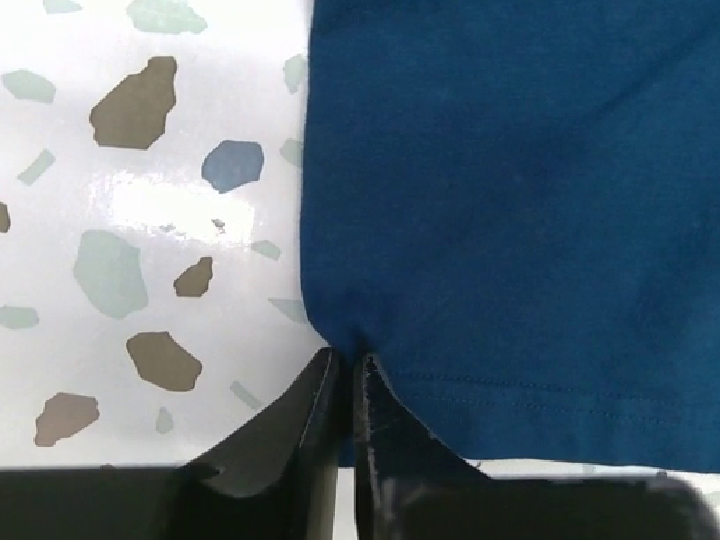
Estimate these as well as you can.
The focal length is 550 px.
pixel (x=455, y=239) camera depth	144 mm
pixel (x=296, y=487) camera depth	67 mm
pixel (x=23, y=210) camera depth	135 mm
